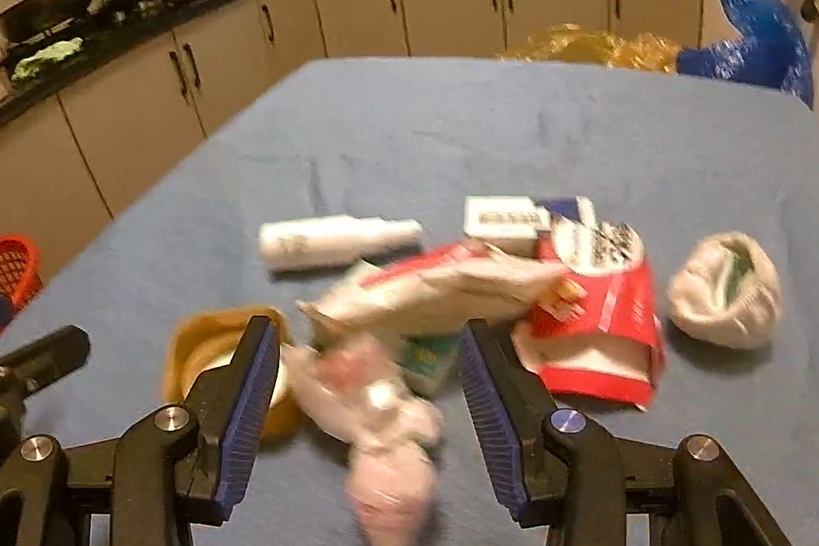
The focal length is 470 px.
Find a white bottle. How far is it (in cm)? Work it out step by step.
Pixel: (329, 242)
Endpoints: (260, 249), (421, 233)
Apparent span = sqrt((421 - 260)**2 + (249 - 233)**2) = 162 px
Physical span ~ 10.1 cm
Depth = focal length * physical span / apparent span = 470 * 10.1 / 162 = 29.3 cm
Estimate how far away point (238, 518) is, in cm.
16.9
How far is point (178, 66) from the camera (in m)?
1.17
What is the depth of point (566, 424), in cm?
7.4
